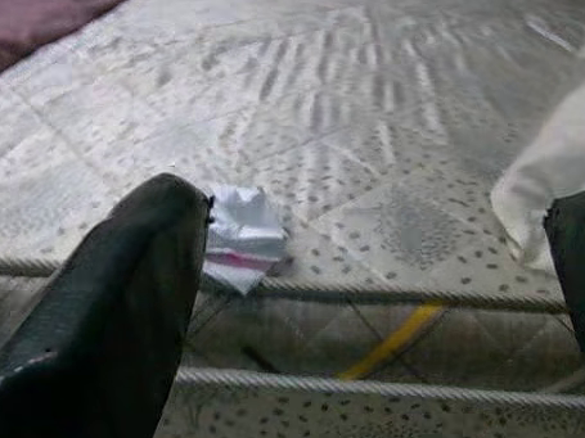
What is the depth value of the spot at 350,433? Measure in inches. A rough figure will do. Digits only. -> 16
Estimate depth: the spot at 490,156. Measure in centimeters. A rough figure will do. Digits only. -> 51
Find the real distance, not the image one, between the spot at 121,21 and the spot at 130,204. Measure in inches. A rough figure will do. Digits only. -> 34
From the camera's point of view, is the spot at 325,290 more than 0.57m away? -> no
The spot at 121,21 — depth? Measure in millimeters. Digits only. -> 840
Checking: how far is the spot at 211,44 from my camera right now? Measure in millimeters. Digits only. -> 767
